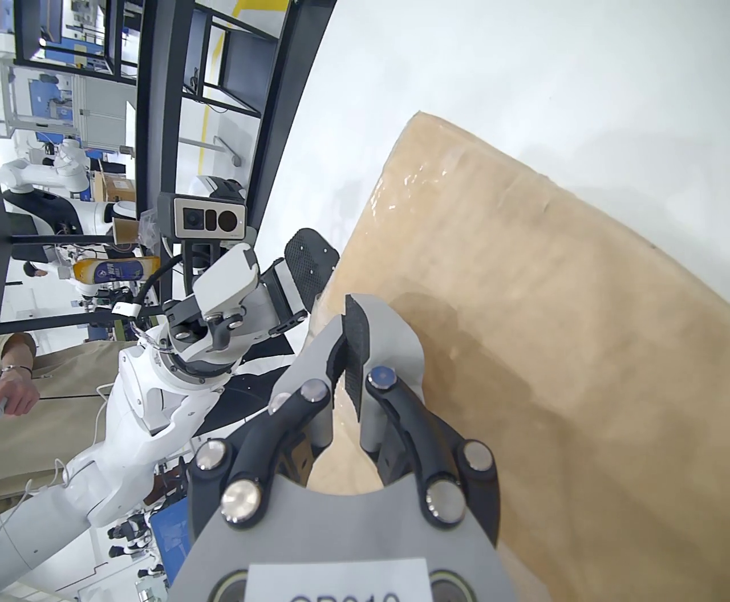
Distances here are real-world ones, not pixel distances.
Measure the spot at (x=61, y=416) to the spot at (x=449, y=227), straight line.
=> The distance is about 0.905 m.
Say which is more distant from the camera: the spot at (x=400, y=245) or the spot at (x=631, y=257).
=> That would be the spot at (x=400, y=245).
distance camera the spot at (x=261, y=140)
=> Close to 0.821 m.
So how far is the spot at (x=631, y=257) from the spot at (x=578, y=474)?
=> About 0.079 m.
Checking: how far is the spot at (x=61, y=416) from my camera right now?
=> It's roughly 0.609 m from the lens.
